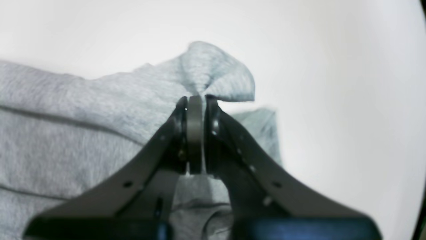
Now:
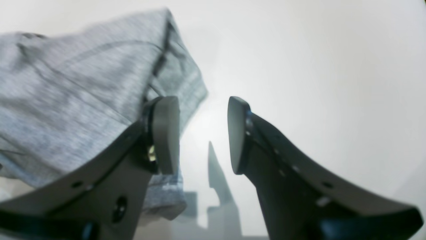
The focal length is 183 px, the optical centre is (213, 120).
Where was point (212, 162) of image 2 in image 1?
out of view
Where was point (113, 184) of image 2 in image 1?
on the gripper
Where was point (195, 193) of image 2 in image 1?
out of view
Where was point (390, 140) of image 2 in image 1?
out of view
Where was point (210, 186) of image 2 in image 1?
out of view
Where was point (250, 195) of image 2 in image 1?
out of view
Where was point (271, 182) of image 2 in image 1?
on the gripper
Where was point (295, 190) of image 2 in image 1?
on the gripper
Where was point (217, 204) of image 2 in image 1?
out of view
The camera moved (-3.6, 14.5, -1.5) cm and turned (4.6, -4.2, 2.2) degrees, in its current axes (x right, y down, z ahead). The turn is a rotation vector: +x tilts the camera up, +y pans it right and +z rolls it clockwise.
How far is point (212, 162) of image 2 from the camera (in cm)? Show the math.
Same point in image 1: out of view, so can't triangulate
Estimated depth ≈ 20.2 cm
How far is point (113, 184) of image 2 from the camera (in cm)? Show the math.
Same point in image 1: it moves with the camera, so can't triangulate
Estimated depth ≈ 6.1 cm
